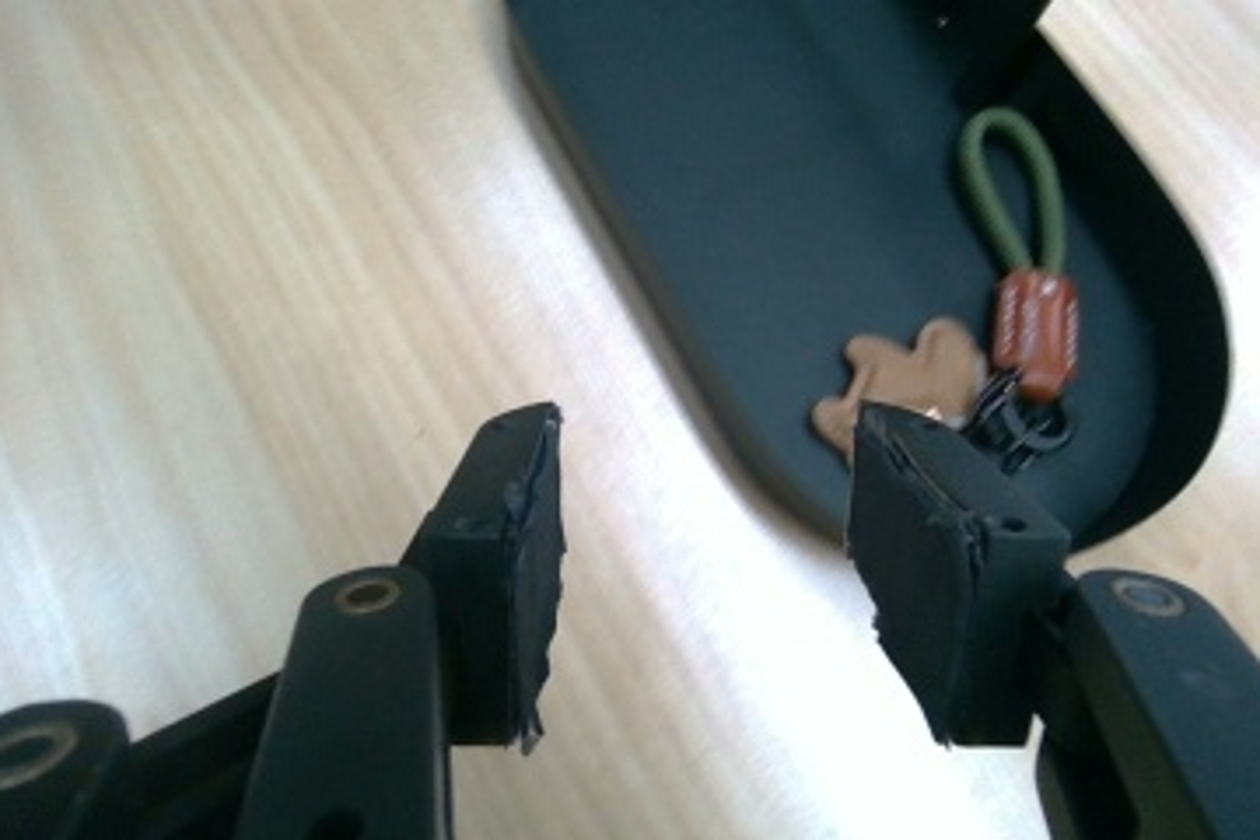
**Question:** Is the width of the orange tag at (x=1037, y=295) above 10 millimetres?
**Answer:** Yes.

